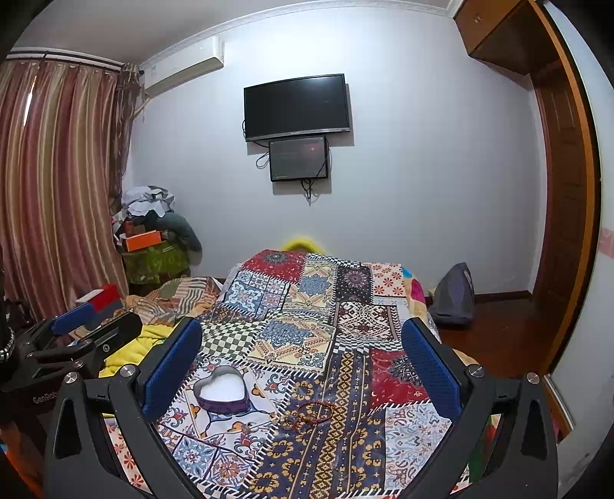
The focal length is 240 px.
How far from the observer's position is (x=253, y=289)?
860 mm

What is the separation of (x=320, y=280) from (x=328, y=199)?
2.752 ft

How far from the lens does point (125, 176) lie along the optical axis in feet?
5.888

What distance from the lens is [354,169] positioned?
1.493m

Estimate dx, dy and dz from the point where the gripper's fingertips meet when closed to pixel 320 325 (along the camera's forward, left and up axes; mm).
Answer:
(495, -57, -159)

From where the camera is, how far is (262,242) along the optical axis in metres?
1.794

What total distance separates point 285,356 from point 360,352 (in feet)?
0.519

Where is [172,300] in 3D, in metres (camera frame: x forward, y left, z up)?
(1.118, 0.673, -0.249)

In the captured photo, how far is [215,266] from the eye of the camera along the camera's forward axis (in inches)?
76.59

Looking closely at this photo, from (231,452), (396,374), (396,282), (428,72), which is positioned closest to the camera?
(231,452)

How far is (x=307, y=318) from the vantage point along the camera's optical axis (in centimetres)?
67.6

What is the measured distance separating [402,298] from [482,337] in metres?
0.991

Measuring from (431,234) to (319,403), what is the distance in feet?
4.958

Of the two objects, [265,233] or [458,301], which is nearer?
[458,301]

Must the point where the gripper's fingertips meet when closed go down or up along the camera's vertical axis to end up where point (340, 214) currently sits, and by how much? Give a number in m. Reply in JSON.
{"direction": "up", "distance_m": 0.310}

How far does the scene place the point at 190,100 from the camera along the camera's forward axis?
1.554 meters

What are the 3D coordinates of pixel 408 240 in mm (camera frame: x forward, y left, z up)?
(1556, -777, 92)

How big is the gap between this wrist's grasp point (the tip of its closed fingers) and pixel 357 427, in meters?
0.299

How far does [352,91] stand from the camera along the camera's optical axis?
1.325m

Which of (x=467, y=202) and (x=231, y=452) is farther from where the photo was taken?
(x=467, y=202)

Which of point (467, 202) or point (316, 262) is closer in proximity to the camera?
point (316, 262)

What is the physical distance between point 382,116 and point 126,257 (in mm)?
2186

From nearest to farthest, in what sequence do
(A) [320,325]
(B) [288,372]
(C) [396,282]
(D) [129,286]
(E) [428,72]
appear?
(B) [288,372], (A) [320,325], (C) [396,282], (E) [428,72], (D) [129,286]

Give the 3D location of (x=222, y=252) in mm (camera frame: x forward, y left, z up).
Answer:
(1888, 632, 12)

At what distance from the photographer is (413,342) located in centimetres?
10.0

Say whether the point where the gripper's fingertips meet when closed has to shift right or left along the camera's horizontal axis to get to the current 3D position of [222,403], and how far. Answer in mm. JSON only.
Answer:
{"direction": "left", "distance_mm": 129}

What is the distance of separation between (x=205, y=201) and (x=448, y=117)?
6.448 feet
